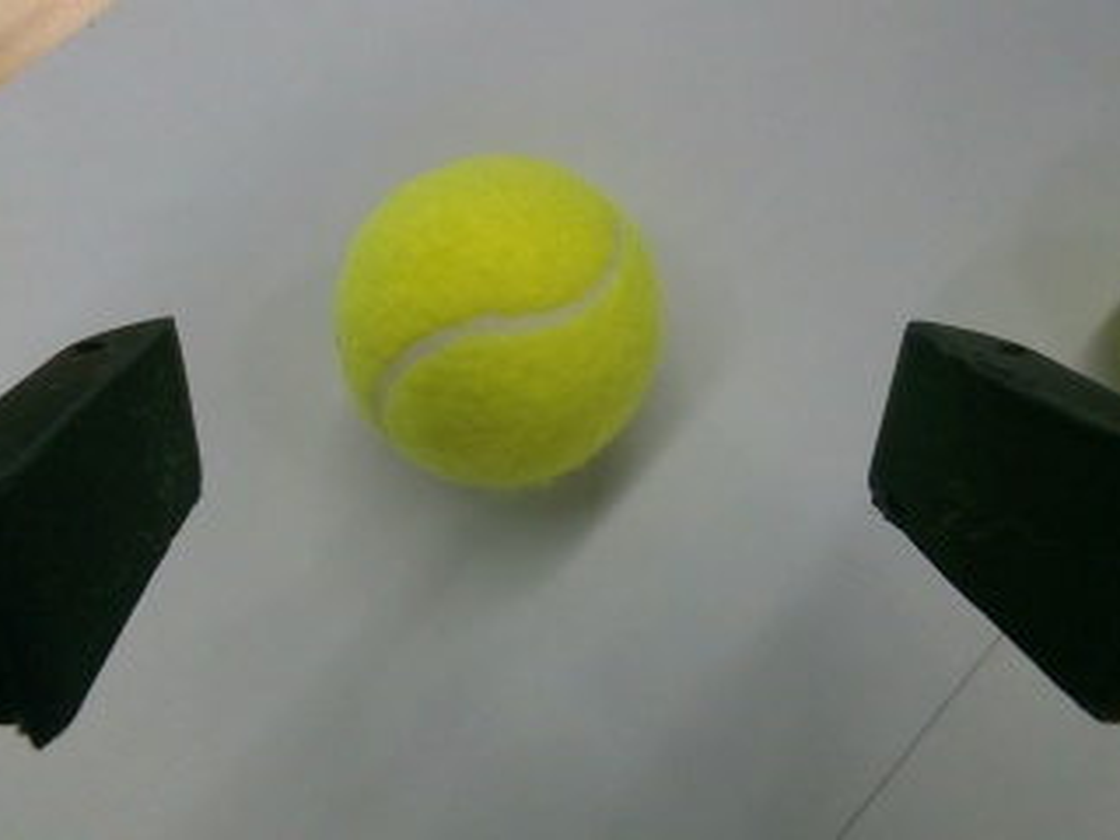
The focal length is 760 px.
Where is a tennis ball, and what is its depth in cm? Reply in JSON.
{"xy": [498, 306], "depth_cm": 12.7}
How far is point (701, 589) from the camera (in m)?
0.17
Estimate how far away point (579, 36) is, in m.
0.22
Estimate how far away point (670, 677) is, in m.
0.16
